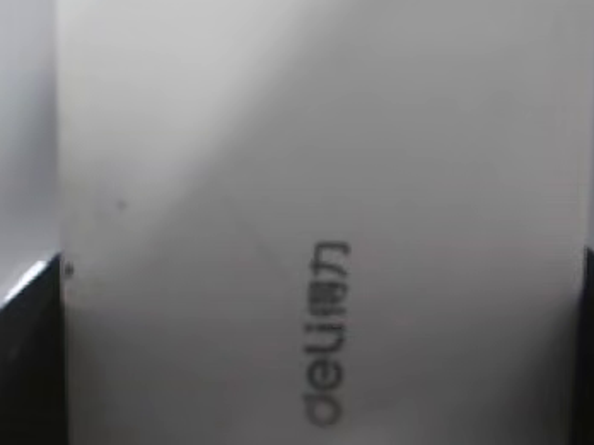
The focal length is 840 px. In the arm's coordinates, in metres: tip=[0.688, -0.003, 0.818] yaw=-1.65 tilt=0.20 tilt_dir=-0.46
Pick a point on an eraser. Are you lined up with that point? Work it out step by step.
Eraser: pixel (325, 152)
Going straight down, the gripper lands at: (320, 296)
Error right in the picture ≈ -0.001 m
Error up in the picture ≈ 0.027 m
Picture right, in the arm's axes = (cos(yaw), sin(yaw)) = (cos(-1.65), sin(-1.65)) = (-0.079, -0.997)
Picture up, in the arm's axes = (-sin(yaw), cos(yaw)) = (0.997, -0.079)
Move = error right × picture right + error up × picture up = -0.001 × (-0.079, -0.997) + 0.027 × (0.997, -0.079) = (0.027, -0.001) m
New position = tip + move = (0.688, -0.003) + (0.027, -0.001) = (0.715, -0.004) m
Length of the move = √(0.027² + (-0.001)²) = 0.027 m
Lined up (within 0.02 m)? 0.027 ≥ 0.02, so no
